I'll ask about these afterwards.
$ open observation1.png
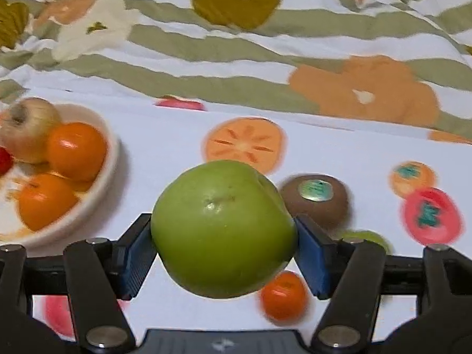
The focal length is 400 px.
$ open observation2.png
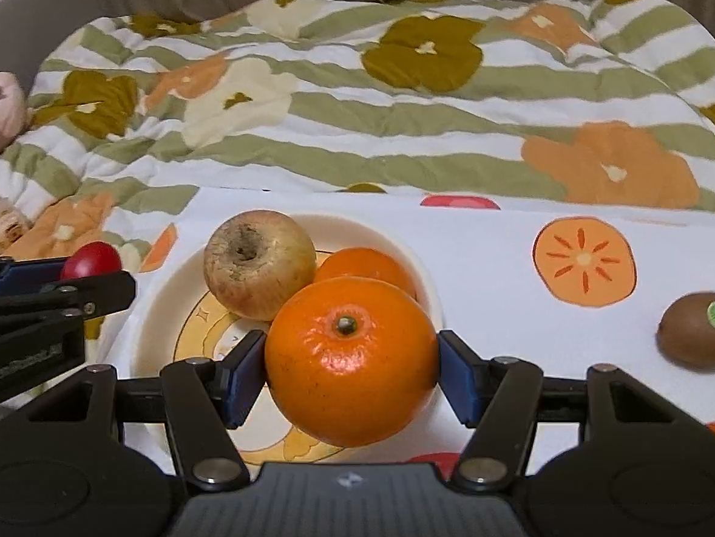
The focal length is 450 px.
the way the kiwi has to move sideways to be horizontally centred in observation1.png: left.
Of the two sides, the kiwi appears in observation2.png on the right.
